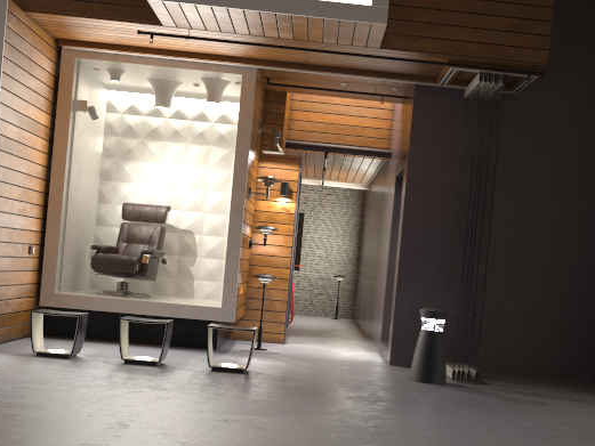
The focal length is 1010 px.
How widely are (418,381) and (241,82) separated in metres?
3.70

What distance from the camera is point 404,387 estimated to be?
878cm

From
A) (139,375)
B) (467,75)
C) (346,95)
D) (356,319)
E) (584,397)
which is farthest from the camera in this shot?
(356,319)

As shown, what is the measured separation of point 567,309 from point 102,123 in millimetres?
5844

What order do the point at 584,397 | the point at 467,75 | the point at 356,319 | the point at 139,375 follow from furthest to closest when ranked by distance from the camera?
the point at 356,319
the point at 467,75
the point at 584,397
the point at 139,375

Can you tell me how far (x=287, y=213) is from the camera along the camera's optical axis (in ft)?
40.9

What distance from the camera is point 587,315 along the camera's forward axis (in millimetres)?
10739

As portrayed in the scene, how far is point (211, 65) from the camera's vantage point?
10770 millimetres

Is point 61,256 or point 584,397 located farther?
point 61,256

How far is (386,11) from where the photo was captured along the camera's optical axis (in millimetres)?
8553

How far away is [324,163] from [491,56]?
500 cm

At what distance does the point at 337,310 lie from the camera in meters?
19.4

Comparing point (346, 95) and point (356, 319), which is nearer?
point (346, 95)

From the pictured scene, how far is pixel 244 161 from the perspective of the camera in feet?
35.2

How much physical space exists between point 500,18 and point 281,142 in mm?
3763

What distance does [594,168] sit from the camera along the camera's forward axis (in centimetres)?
1080

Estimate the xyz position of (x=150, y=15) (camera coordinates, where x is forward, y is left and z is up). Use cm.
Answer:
(953, 134, 190)

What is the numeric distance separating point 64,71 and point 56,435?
620 centimetres

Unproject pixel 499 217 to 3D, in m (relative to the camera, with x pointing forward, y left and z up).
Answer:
(10.80, -2.18, 0.06)

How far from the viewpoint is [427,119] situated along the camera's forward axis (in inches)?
427

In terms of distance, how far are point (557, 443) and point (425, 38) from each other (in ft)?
14.7

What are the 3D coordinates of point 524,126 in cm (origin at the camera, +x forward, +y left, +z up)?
(1083, -245, 105)

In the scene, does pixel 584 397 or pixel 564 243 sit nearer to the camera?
pixel 584 397
